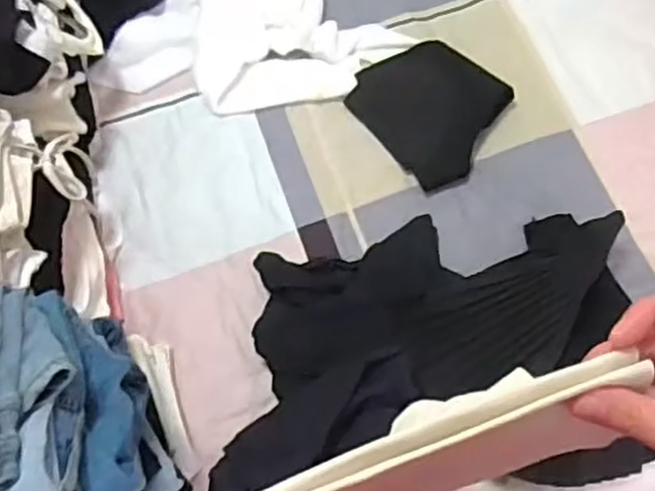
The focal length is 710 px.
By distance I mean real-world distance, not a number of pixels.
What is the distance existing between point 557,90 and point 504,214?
0.239 meters

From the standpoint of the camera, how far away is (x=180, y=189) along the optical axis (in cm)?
114.8

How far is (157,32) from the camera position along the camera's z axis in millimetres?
1221

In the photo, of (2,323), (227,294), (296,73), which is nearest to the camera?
(2,323)

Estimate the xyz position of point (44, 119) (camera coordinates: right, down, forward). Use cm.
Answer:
(-38.6, -17.8, 104.7)

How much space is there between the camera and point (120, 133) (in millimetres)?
1185

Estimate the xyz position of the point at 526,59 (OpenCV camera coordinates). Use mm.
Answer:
(334, -311, 1135)

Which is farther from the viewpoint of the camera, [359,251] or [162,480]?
[359,251]

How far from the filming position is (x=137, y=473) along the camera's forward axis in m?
0.728

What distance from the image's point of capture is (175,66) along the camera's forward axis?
1209 mm

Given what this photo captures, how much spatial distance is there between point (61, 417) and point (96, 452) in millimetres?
45

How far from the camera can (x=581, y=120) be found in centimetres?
107.9

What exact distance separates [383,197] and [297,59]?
0.284 meters

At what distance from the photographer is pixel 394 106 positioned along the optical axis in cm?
113.8

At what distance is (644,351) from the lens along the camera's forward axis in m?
0.311

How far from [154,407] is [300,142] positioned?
452 mm

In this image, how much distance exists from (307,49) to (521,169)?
16.07 inches

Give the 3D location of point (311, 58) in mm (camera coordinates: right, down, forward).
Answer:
(-23, -312, 1181)

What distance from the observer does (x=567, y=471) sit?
0.864 m

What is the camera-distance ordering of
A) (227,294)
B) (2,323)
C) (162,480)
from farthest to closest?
1. (227,294)
2. (162,480)
3. (2,323)

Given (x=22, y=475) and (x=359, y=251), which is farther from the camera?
(x=359, y=251)

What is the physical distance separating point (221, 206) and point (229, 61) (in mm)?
252

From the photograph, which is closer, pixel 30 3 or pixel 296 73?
pixel 30 3
